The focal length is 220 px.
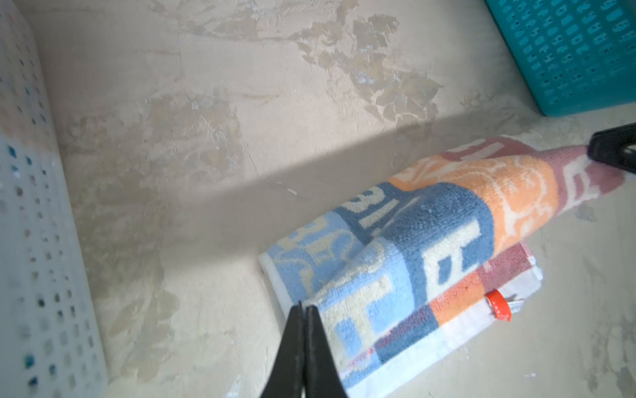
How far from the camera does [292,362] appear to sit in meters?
0.063

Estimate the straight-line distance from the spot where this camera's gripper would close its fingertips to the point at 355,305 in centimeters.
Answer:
2.6

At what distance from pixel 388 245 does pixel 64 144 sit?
249mm

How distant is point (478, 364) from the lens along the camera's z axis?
209 mm

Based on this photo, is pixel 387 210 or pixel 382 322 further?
pixel 387 210

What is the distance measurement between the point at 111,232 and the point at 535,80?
0.460 metres

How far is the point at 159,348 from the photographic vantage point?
166mm

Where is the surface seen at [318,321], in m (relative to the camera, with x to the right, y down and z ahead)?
(0.005, 0.045, 0.082)

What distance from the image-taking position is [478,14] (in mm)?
284

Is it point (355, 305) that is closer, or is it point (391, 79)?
point (355, 305)

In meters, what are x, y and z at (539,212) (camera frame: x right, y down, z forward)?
(0.149, 0.012, 0.141)

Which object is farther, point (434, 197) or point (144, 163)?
point (144, 163)

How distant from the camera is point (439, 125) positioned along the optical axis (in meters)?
0.246

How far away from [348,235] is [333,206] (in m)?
0.043

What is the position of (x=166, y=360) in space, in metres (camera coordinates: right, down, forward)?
(-0.103, 0.117, 0.165)

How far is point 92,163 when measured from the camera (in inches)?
6.98

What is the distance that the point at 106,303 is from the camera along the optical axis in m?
0.164

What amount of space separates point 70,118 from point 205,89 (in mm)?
107

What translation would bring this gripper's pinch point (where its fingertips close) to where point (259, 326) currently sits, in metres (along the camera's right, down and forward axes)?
(-0.037, 0.051, 0.086)

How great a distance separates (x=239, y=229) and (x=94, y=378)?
4.73 inches

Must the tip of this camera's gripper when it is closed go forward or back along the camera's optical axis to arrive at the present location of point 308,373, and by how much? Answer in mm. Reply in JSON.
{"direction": "back", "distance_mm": 31}

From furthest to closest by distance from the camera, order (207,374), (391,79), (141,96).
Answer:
(391,79), (141,96), (207,374)

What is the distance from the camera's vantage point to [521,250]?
0.215 meters

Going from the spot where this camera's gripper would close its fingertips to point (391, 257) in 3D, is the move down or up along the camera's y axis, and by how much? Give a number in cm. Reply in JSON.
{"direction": "up", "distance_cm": 2.0}

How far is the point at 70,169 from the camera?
0.174m

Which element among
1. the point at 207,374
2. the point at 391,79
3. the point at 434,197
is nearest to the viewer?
the point at 434,197

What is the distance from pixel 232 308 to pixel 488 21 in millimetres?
427
